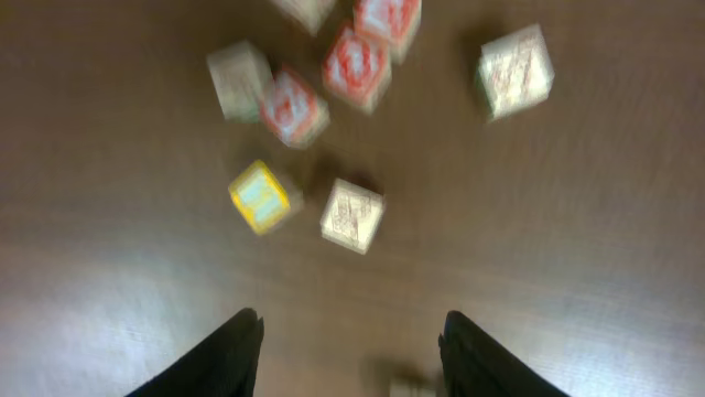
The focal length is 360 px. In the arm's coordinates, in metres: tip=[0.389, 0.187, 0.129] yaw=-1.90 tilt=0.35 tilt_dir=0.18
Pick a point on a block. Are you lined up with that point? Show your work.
Block: pixel (354, 213)
Where the gripper would land: (388, 223)
Error right in the picture: about -0.018 m
Error up in the picture: about 0.012 m
Picture right, in the arm's axes = (cos(yaw), sin(yaw)) = (cos(-1.90), sin(-1.90)) = (-0.323, -0.946)
Picture up, in the arm's axes = (-sin(yaw), cos(yaw)) = (0.946, -0.323)
Move = error right * picture right + error up * picture up = -0.018 * (-0.323, -0.946) + 0.012 * (0.946, -0.323) = (0.017, 0.013) m
Target = tip + move = (0.389, 0.187) + (0.017, 0.013) = (0.406, 0.200) m
Length of the move = sqrt(0.017^2 + 0.013^2) = 0.021 m
Lined up (within 0.02 m)? 0.021 >= 0.02, so no
